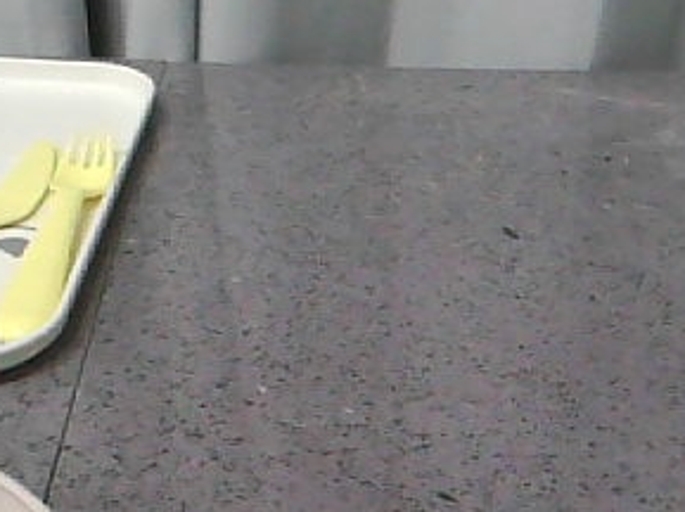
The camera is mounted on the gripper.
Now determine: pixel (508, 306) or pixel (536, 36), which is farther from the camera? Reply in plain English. In this photo, of pixel (508, 306) and pixel (536, 36), the more distant one is pixel (536, 36).
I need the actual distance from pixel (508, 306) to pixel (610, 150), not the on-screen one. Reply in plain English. The 3D distance between pixel (508, 306) and pixel (610, 150) comes to 16.5 centimeters.
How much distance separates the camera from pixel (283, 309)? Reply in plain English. In camera coordinates, pixel (283, 309) has a depth of 45.1 centimeters.
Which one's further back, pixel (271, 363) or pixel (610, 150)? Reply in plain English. Depth comparison of pixel (271, 363) and pixel (610, 150): the farther is pixel (610, 150).
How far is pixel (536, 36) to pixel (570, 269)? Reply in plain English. The estimated distance from pixel (570, 269) to pixel (536, 36) is 24.1 centimeters.
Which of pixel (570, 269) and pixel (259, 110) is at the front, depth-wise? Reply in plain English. Of pixel (570, 269) and pixel (259, 110), the shallower in depth is pixel (570, 269).
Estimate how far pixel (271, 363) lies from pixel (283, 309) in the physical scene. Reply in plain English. The direct distance between pixel (283, 309) and pixel (271, 363) works out to 3.6 centimeters.
